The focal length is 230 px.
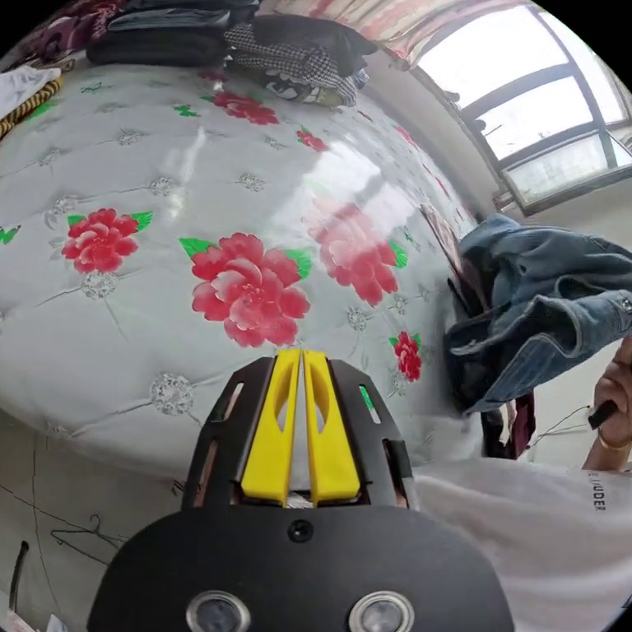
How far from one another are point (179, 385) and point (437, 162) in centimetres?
215.3

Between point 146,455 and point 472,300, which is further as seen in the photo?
point 472,300

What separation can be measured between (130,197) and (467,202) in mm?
2357

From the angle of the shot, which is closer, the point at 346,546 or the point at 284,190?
the point at 346,546

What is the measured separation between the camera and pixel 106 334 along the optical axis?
13.6 centimetres

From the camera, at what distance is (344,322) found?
0.959 ft

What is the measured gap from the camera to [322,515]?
0.043 meters

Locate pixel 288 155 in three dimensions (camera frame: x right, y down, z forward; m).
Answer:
(-0.045, -0.280, 0.355)

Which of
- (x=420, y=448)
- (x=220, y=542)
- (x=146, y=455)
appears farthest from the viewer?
(x=420, y=448)

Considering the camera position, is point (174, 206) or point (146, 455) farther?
point (174, 206)

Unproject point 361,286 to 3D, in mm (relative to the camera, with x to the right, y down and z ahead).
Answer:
(66, -44, 337)

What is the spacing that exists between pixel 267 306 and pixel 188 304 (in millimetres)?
80

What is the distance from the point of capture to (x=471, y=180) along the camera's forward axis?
1549 millimetres

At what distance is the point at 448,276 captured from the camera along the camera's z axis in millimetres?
608

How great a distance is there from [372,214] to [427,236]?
263mm

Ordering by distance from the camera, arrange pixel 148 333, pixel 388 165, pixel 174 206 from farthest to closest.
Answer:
pixel 388 165, pixel 174 206, pixel 148 333

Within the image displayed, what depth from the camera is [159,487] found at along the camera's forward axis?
4.74 inches

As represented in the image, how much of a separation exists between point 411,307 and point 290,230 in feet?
0.829

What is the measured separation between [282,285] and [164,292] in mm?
123

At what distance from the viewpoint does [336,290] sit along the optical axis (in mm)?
302

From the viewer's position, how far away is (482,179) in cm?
150.9

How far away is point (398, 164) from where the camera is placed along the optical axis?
742 millimetres

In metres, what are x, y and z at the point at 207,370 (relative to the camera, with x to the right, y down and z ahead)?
(-0.091, 0.044, 0.177)
